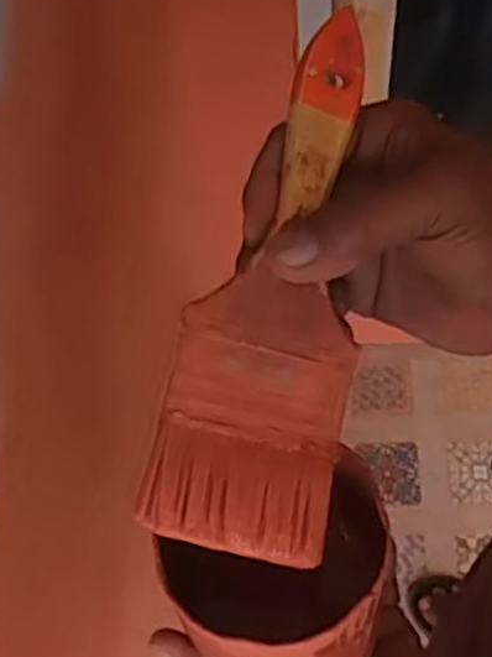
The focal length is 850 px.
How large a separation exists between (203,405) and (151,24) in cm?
65.8

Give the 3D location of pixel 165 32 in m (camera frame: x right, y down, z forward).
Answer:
(-0.082, -0.303, 0.862)

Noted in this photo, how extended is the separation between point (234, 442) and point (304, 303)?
2.15 inches

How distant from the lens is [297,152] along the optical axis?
1.023 ft

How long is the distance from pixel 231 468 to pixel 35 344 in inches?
7.78

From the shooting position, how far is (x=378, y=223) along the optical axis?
0.954ft

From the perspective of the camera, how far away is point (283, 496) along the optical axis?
0.287 meters

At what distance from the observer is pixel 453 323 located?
0.347 m

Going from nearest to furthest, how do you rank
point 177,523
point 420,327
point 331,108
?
point 177,523 → point 331,108 → point 420,327

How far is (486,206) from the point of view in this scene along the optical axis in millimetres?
306

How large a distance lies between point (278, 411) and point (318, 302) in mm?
41

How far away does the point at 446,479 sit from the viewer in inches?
58.12

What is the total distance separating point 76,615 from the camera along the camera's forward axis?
51.1 centimetres

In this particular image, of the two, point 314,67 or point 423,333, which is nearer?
point 314,67

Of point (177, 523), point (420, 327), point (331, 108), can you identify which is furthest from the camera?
point (420, 327)

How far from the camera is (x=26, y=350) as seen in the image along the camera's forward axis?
0.434 m

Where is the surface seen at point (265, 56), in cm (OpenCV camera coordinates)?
(2.1, -28.8, 88.7)

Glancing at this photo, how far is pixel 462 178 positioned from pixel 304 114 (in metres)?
0.063

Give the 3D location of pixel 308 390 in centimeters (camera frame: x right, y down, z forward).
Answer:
(2.2, 2.1, 29.8)

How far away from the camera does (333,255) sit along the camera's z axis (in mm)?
292

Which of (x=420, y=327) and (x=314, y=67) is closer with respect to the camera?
(x=314, y=67)

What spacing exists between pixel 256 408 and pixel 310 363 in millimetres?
26
